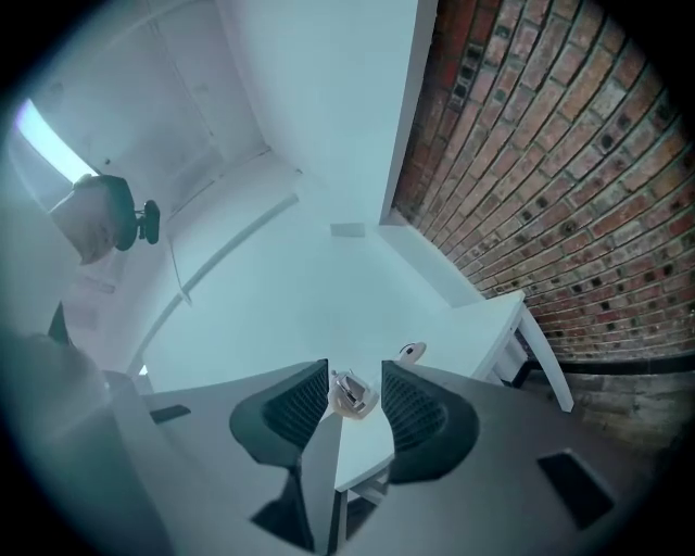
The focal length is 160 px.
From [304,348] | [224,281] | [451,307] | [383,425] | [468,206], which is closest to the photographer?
[383,425]

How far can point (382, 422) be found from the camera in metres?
0.399

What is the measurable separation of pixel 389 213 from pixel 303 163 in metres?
0.764

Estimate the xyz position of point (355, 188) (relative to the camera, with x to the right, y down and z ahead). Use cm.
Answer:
(1.7, -49.7, 80.2)

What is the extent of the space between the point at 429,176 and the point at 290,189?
99.2 cm

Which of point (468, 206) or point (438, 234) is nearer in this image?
point (468, 206)

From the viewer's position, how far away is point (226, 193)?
1.137 meters

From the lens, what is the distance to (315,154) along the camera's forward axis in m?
0.840

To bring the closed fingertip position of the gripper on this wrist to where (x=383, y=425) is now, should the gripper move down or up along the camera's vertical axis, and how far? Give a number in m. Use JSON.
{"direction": "down", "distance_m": 0.369}

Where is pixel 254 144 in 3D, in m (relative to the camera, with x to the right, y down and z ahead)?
(-0.975, -1.364, 1.205)

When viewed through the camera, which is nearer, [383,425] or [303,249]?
[383,425]

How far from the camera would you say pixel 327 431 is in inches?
25.98

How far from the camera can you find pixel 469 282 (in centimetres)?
76.4

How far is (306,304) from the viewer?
910 millimetres

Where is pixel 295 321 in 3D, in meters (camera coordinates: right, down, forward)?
(-0.319, 0.229, 0.882)

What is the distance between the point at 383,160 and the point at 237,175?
1484 mm

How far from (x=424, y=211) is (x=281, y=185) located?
3.543 ft

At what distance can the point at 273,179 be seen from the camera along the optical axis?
1.154 metres

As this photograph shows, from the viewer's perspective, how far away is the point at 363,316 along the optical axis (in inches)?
34.87

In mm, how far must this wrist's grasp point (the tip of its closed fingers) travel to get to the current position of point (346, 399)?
562

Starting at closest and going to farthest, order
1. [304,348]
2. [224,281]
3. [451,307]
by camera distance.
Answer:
[451,307], [304,348], [224,281]

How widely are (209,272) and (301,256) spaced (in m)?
0.747

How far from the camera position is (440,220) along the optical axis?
0.684m

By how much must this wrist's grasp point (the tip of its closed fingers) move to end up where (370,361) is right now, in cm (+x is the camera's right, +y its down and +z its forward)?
(10.4, 36.9, 70.9)

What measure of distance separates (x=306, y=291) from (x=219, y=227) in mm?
908

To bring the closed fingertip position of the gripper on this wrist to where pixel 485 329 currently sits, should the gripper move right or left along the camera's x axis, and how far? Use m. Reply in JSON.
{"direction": "right", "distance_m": 0.402}

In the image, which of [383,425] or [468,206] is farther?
[468,206]
